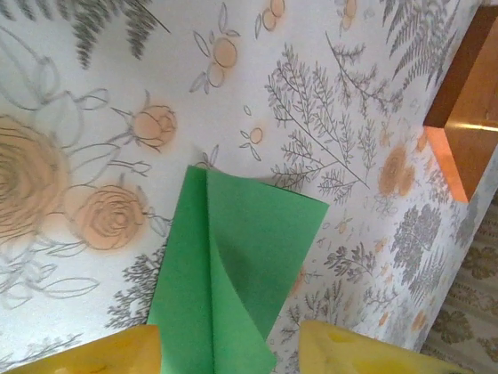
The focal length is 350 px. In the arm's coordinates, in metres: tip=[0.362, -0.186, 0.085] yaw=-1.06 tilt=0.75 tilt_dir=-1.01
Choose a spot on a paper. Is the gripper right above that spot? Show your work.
Paper: at (243, 233)
Where the gripper would land: (112, 249)
Offset right in the picture: about 0.069 m
Offset up in the picture: about -0.017 m, after correcting for the viewing angle (in raw pixels, the point is above the landing spot)
Picture right, in the arm's axes = (cos(yaw), sin(yaw)) = (cos(-1.06), sin(-1.06)) = (0.489, -0.872)
Picture up, in the arm's axes = (-sin(yaw), cos(yaw)) = (0.872, 0.489)
Move = offset right * picture right + offset up * picture up = 0.069 * (0.489, -0.872) + (-0.017) * (0.872, 0.489) = (0.019, -0.068) m
Goal = tip + move = (0.362, -0.186) + (0.019, -0.068) = (0.381, -0.254) m
Distance to move = sqrt(0.019^2 + (-0.068)^2) = 0.071 m
Lined up (within 0.02 m)? 0.071 >= 0.02, so no
